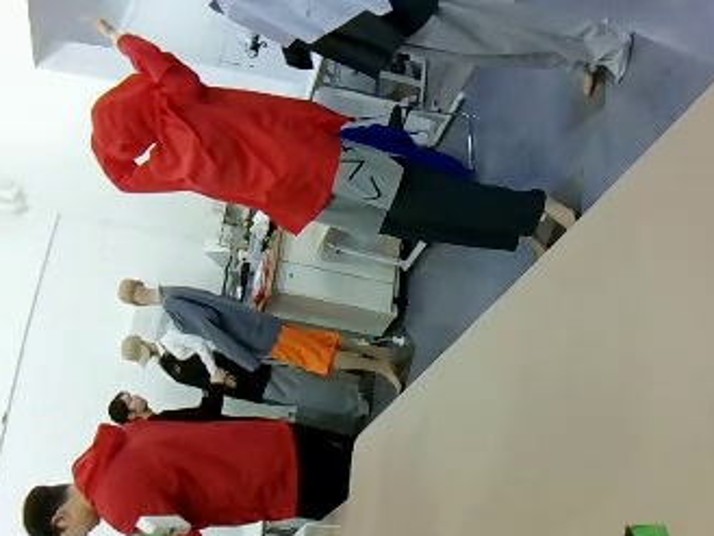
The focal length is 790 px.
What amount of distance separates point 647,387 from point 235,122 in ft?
6.637

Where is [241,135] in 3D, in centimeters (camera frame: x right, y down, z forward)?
(-35.2, -40.6, 236.7)

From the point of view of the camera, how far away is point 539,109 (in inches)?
119.36

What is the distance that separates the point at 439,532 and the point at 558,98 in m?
2.350

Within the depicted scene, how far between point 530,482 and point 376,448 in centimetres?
53.8

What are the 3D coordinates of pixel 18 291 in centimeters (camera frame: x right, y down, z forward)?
(-230.7, 12.4, 502.7)

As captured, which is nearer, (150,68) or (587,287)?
(587,287)

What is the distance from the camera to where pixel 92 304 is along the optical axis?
16.909ft

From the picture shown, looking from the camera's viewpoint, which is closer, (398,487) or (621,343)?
(621,343)

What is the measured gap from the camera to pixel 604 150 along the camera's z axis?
2.405 metres

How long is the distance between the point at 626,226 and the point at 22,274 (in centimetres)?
514.6

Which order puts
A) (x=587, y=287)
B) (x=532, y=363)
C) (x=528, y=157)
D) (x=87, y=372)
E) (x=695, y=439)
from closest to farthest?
(x=695, y=439), (x=587, y=287), (x=532, y=363), (x=528, y=157), (x=87, y=372)

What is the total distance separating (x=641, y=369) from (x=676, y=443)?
0.235 ft

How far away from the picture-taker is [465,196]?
8.548 ft

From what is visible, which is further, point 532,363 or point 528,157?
point 528,157

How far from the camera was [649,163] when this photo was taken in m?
0.554

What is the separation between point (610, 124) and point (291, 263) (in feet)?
7.310

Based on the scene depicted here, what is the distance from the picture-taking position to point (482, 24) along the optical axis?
91.30 inches

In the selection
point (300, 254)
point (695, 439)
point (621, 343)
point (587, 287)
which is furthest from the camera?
point (300, 254)

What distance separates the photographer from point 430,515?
856 millimetres

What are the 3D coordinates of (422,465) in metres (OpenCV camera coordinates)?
(0.078, 0.239, 0.930)

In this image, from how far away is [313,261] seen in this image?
4.278m

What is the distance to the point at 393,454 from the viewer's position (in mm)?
1056
